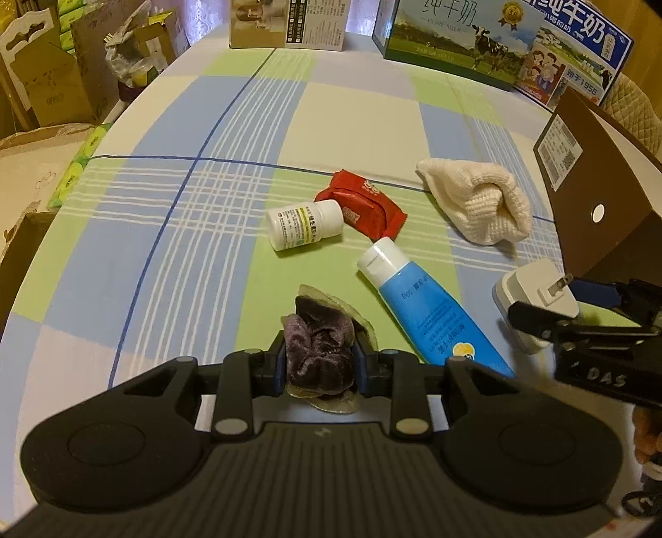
Operator: Measure how much further back pixel (455, 202) is relative to pixel (203, 378). Tell me briefly.
Robot: Depth difference is 13.5 cm.
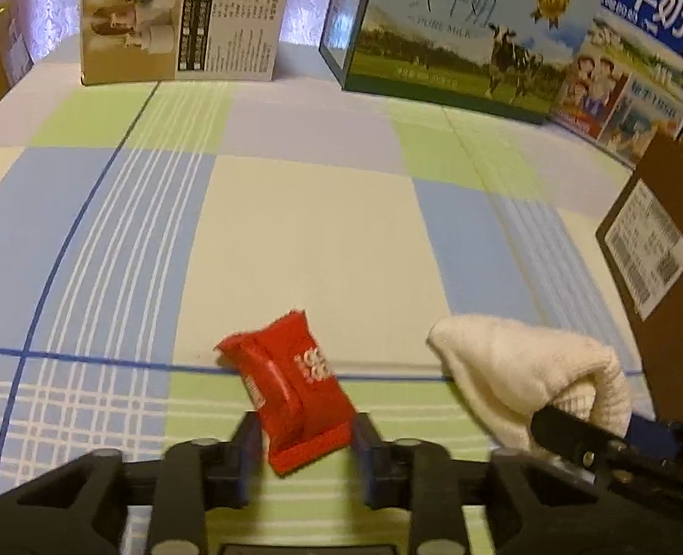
Operator: Measure how much further back pixel (490, 248) is relative to pixel (353, 499). Tell me briefly.
Robot: Depth difference is 14.1 cm.
